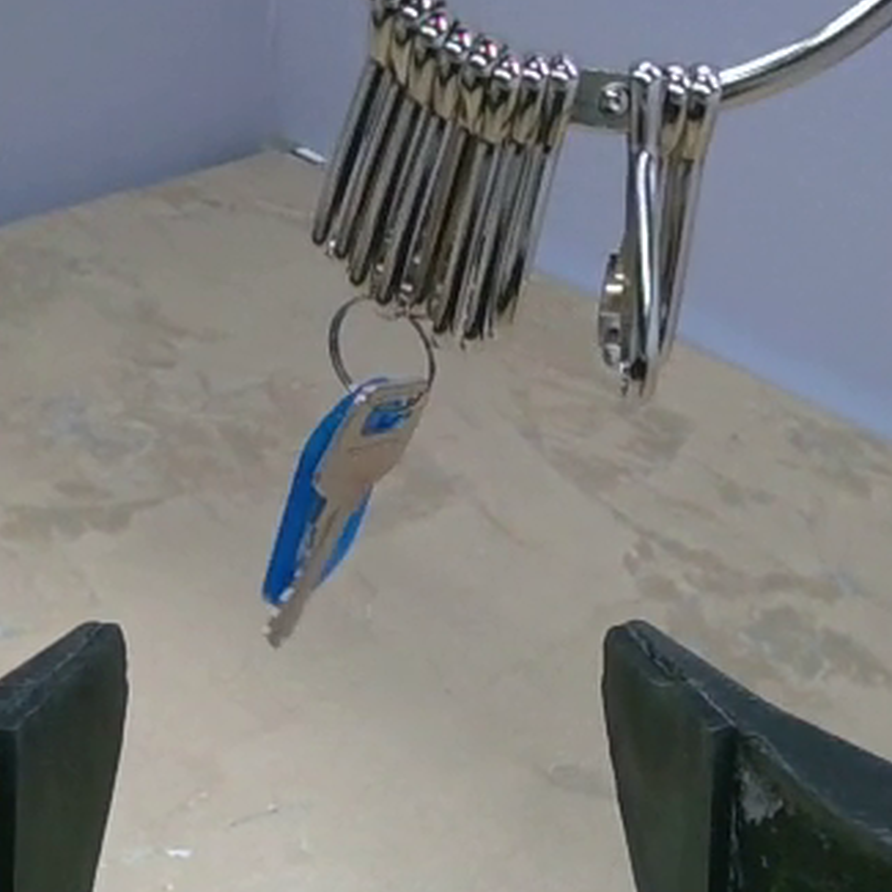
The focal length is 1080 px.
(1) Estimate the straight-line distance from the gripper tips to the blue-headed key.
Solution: ~32 mm
